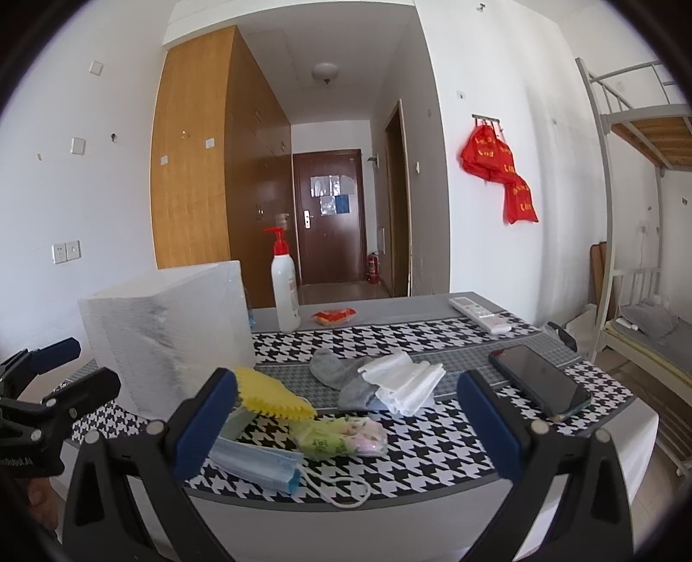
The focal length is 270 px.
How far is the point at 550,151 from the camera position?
3.959 feet

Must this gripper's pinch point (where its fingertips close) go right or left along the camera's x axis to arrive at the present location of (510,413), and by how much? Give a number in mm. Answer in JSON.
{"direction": "right", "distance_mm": 53}

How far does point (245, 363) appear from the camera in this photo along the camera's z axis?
1.132 ft

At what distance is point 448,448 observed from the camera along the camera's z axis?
0.205 meters

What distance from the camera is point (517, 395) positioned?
0.255 meters

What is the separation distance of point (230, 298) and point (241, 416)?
0.149 meters

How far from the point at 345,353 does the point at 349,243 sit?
3.638 meters

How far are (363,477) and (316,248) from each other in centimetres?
388.0

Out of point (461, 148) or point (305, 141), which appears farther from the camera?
point (305, 141)

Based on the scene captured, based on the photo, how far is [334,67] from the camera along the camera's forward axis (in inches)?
73.53

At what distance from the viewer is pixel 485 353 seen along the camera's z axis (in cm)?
36.2

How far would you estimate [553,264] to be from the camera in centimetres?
141.8

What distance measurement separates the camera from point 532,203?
130.7cm

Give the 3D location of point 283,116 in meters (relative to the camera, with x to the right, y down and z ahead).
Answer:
(-0.837, -2.391, 2.905)

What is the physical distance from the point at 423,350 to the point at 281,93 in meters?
3.207

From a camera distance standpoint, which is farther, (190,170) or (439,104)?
(190,170)

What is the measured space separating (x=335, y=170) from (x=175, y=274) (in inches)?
148.46

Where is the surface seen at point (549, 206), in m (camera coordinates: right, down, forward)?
(1.358, -0.583, 1.311)

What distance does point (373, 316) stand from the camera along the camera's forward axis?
21.94 inches

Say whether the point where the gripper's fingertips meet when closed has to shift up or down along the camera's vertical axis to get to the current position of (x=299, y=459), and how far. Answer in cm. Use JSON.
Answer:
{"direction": "down", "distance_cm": 9.7}

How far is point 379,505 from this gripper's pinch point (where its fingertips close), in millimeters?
131

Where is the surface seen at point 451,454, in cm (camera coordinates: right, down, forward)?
(9.6, 14.6, 19.7)

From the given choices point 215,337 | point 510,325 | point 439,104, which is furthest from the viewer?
point 439,104

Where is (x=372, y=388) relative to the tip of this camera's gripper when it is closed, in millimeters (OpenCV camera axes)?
(26, 64, 140)

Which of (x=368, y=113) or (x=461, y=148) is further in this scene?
(x=368, y=113)

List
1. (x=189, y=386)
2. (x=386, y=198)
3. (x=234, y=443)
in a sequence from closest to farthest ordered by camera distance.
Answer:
1. (x=234, y=443)
2. (x=189, y=386)
3. (x=386, y=198)

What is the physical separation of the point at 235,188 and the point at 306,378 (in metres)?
1.557
